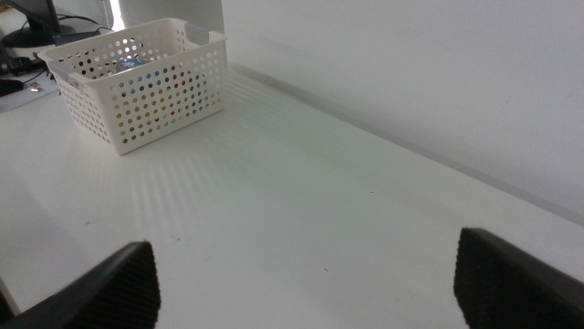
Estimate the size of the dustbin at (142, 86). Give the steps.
Actual span ≈ 29.4 cm
Edges: (67, 106), (226, 64)
Apparent span = √((226 - 67)² + (106 - 64)²) = 164 px
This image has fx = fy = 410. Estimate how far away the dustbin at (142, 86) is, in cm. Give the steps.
Depth = focal length · actual span / apparent span = 410 · 29.4 / 164 = 73.5 cm
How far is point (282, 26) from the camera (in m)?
0.883
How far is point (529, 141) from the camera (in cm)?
61.7
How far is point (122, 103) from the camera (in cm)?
66.4
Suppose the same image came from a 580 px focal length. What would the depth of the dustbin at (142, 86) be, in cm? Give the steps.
Depth = focal length · actual span / apparent span = 580 · 29.4 / 164 = 104.0 cm
